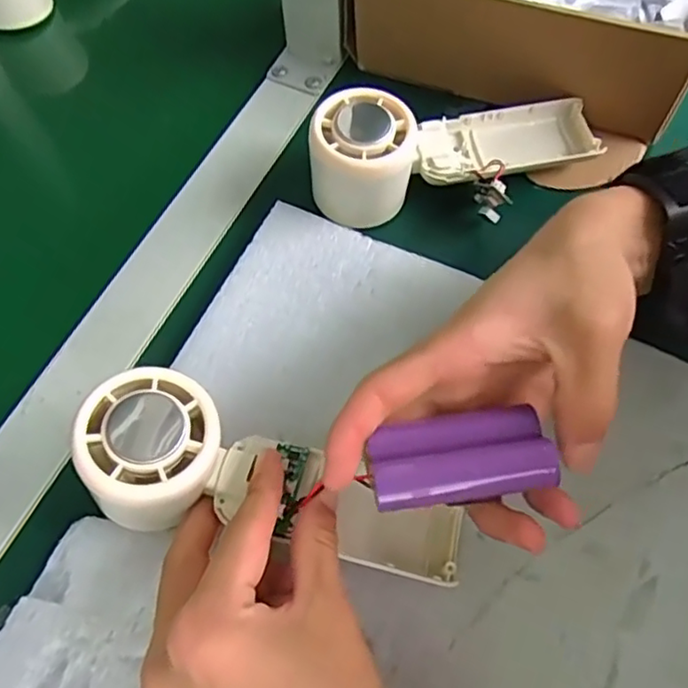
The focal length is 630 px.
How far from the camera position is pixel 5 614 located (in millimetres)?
279

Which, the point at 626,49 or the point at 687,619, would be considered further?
the point at 626,49

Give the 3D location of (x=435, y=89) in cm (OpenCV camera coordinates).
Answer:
(5.9, -16.5, 40.8)

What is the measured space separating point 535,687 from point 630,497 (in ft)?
0.302

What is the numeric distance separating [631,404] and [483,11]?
224mm

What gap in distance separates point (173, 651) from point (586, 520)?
0.184 meters

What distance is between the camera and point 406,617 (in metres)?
0.269

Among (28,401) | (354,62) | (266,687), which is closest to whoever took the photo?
(266,687)

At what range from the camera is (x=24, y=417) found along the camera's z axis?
0.319 metres

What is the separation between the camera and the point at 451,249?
1.185ft

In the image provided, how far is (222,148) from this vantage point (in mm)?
391

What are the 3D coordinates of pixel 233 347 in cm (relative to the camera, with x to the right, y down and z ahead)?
(-5.7, 0.2, 32.5)

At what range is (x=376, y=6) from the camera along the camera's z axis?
0.370 metres

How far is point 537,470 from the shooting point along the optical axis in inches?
8.74

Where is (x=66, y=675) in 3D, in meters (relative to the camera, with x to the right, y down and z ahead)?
(-0.115, 0.137, 0.260)

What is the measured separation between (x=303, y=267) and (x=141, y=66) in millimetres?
598

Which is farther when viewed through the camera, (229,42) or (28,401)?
(229,42)

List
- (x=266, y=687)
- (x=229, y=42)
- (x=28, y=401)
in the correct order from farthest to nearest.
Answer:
(x=229, y=42) → (x=28, y=401) → (x=266, y=687)

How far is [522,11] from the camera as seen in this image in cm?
33.7

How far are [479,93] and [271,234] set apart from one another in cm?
16.5

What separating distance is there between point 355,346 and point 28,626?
19.3cm

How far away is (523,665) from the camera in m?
0.260

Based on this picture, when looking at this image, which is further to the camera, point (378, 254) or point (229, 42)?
point (229, 42)
